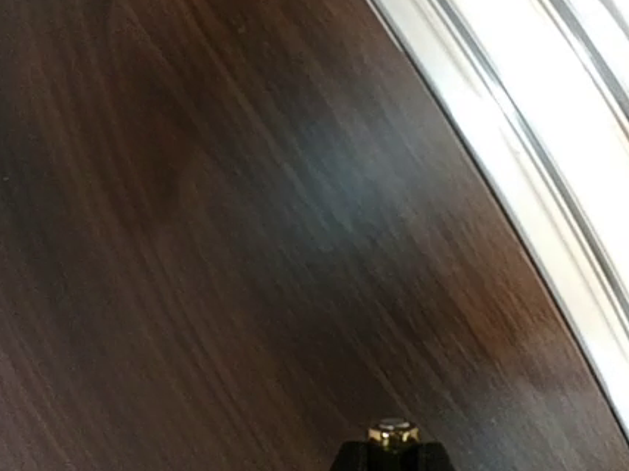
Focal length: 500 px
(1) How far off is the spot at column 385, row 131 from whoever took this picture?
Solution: 14.5 cm.
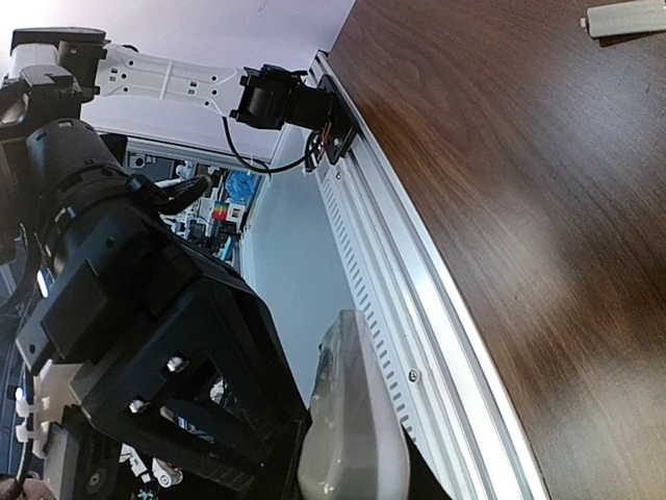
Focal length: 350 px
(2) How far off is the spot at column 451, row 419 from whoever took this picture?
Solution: 23.9 cm.
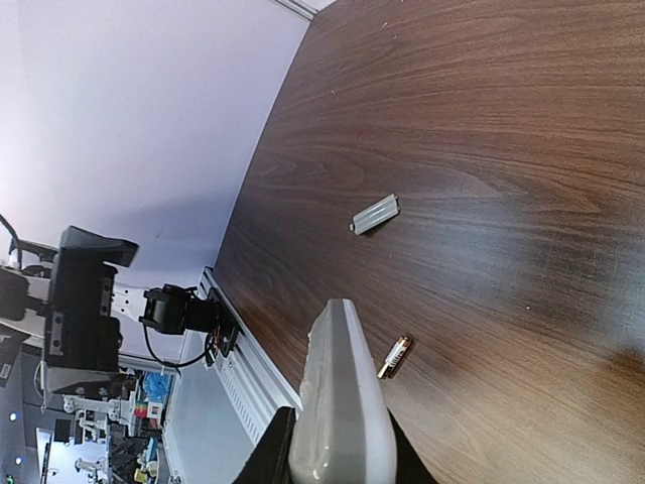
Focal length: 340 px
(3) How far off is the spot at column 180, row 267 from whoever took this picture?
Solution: 77.5 cm.
